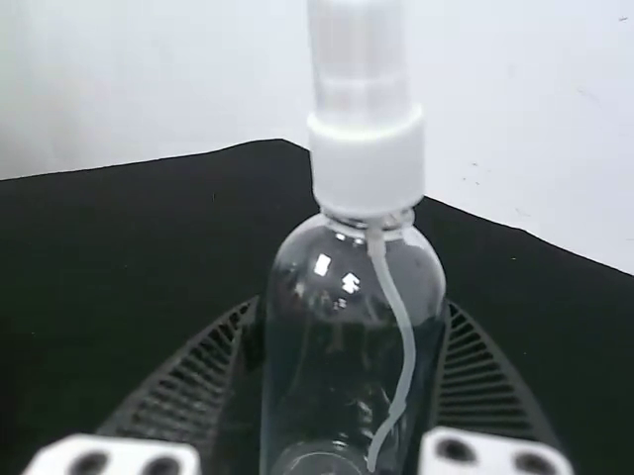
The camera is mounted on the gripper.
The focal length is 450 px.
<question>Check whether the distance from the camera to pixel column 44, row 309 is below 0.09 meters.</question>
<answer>nope</answer>
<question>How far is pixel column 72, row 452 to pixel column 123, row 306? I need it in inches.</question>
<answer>6.5 inches</answer>
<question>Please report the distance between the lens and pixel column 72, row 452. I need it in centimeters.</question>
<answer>7.4 centimeters</answer>
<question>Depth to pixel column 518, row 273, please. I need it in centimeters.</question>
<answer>30.0 centimeters</answer>
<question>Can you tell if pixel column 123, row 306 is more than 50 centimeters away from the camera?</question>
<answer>nope</answer>
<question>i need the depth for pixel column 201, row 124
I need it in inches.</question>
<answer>29.3 inches</answer>
